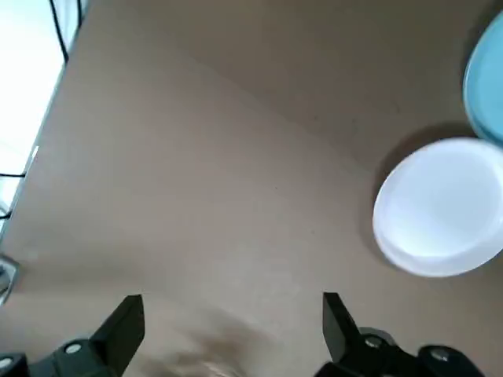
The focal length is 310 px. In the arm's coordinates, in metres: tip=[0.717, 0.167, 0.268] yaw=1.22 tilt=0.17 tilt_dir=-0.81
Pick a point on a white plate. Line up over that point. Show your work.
White plate: at (439, 210)
Spot straight below the gripper: (261, 178)
Gap right in the image ≈ 0.235 m
Gap up in the image ≈ -0.042 m
Image right, in the arm's axes = (cos(yaw), sin(yaw)) = (cos(1.22), sin(1.22)) = (0.344, 0.939)
Image up, in the arm's axes = (-sin(yaw), cos(yaw)) = (-0.939, 0.344)
Move = gap right × image right + gap up × image up = 0.235 × (0.344, 0.939) + (-0.042) × (-0.939, 0.344) = (0.120, 0.206) m
New position = tip + move = (0.717, 0.167) + (0.120, 0.206) = (0.837, 0.373) m
Length of the move = √(0.120² + 0.206²) = 0.238 m
Lined up before moving (within 0.02 m)? 0.238 ≥ 0.02, so no
